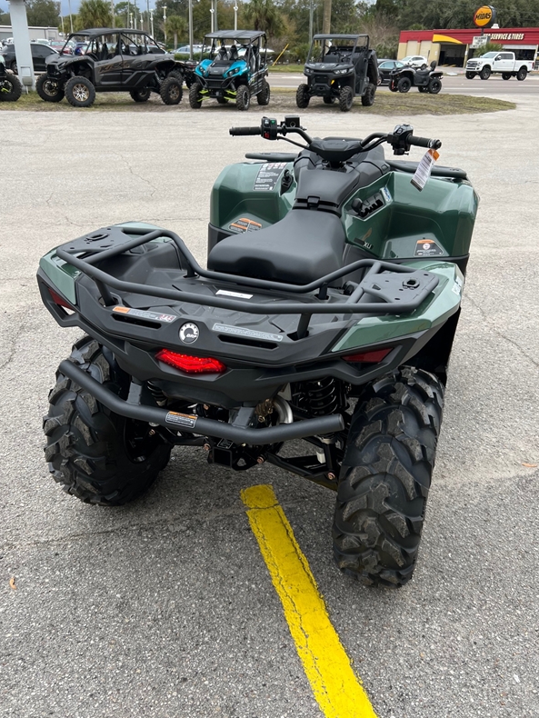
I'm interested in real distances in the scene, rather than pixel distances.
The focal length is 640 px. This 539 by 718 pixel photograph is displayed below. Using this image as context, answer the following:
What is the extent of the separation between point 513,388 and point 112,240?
8.57ft

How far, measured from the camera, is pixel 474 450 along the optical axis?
3.30 metres

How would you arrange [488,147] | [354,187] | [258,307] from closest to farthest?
[258,307]
[354,187]
[488,147]

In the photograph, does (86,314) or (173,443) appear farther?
(173,443)

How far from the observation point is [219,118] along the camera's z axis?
1580 cm

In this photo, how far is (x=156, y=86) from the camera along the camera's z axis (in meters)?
17.8

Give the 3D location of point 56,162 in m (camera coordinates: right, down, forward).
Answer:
(-3.47, -3.21, 10.40)

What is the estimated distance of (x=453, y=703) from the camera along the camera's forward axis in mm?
1990

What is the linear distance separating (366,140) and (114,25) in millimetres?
70918

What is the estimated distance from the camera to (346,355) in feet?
6.28

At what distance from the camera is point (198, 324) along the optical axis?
6.33 feet

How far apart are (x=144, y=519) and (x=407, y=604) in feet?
3.72

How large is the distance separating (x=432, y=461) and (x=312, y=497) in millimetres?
888

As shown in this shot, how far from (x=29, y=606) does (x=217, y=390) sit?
1.10m

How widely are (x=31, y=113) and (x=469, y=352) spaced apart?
1466cm

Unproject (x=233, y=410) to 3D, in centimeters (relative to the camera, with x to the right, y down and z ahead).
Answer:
(-12, 17, 207)

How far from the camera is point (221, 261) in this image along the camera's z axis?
2478mm

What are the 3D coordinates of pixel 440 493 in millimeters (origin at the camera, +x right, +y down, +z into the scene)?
(790, 619, 2972)

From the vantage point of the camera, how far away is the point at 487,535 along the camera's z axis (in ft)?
8.87

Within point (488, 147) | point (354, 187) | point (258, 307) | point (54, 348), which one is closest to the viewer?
point (258, 307)

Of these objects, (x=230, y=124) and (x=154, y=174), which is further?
(x=230, y=124)

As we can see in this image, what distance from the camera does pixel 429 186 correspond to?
344 cm

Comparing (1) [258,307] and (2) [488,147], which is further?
(2) [488,147]
